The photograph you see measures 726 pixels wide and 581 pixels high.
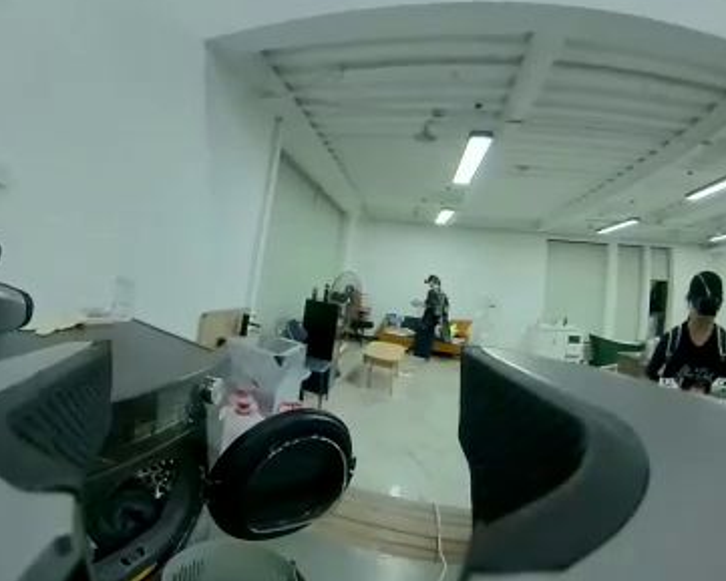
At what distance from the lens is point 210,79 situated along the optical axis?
1.361 m

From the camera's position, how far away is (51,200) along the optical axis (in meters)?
0.698

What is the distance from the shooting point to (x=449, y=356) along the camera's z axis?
625.8 centimetres

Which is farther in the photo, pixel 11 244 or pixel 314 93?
pixel 314 93

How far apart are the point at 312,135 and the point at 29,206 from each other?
9.166 ft

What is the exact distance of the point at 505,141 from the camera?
9.360ft

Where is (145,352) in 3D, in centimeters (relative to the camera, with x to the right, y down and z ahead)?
(-50.4, 18.1, 62.5)

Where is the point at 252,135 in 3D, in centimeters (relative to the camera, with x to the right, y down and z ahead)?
(-82.7, -118.5, 201.1)

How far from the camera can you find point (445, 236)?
6.237 meters

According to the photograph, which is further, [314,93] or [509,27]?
[314,93]

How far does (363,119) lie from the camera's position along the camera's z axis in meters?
2.687

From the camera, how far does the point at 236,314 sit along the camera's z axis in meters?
2.236

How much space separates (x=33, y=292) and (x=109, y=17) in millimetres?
1209

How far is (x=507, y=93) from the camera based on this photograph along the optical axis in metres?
2.053

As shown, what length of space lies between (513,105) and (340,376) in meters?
3.713

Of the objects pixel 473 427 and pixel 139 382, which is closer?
pixel 473 427

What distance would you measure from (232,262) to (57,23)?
183.1 cm
